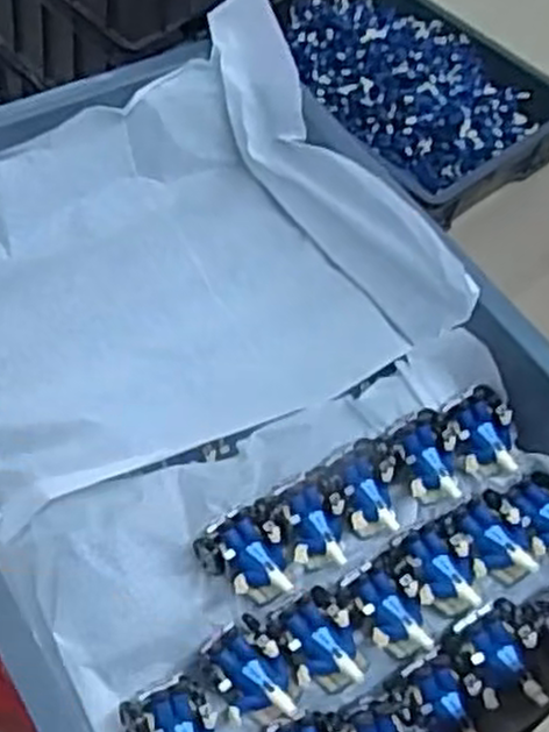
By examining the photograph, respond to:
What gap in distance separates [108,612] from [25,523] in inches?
3.65

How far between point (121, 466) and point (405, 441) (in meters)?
0.198

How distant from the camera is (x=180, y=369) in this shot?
0.636 metres

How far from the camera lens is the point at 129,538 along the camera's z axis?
53.6 cm

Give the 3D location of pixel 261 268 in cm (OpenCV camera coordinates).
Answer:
(-1.4, -7.9, 73.3)

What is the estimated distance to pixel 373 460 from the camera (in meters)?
0.601

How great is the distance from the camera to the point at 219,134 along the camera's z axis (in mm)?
774

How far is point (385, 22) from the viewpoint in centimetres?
179.2

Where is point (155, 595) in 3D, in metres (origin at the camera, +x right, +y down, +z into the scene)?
(-0.076, 0.148, 0.526)

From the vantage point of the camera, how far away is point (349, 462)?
0.584m

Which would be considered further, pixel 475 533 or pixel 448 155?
pixel 448 155

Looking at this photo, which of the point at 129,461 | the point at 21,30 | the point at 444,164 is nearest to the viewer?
the point at 129,461

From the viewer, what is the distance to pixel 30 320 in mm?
653

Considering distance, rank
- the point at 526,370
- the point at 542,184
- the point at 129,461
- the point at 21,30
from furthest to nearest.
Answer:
the point at 542,184 → the point at 21,30 → the point at 526,370 → the point at 129,461

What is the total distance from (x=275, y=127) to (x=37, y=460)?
359mm

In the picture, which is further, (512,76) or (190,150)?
(512,76)

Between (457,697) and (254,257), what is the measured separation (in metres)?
0.390

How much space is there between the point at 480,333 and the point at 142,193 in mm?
319

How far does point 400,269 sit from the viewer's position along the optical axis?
0.684 m

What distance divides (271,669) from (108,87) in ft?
1.591

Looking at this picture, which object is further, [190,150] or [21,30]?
[21,30]

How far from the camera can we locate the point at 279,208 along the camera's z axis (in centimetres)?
76.8

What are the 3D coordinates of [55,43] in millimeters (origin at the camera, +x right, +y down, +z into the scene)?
(-359, -513, 1415)
